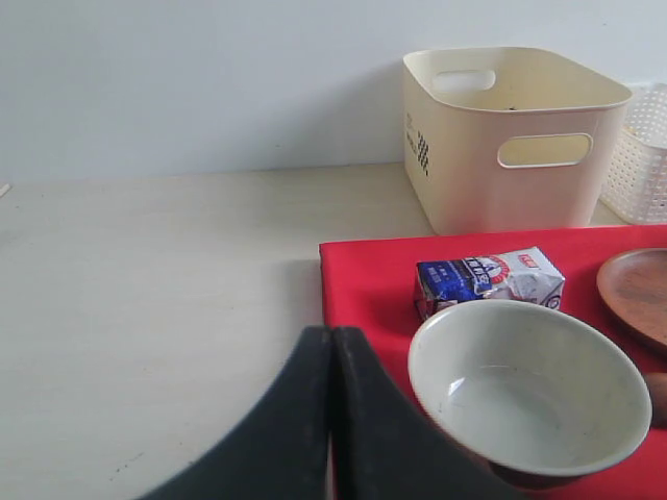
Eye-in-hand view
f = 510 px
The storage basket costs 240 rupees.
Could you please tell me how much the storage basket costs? 240 rupees
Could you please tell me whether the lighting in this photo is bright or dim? Fairly bright and even
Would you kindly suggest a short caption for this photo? Bowl, packet and basket on a table
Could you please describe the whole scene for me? A pale table stands against a plain light wall, with a red mat on its right side. On the mat are a white bowl, a blue and silver packet and a round brown dish, and a cream basket with handle holes sits behind them. The dark gripper reaches in from the bottom of the view.
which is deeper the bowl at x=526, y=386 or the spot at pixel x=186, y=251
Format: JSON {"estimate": "spot at pixel x=186, y=251"}
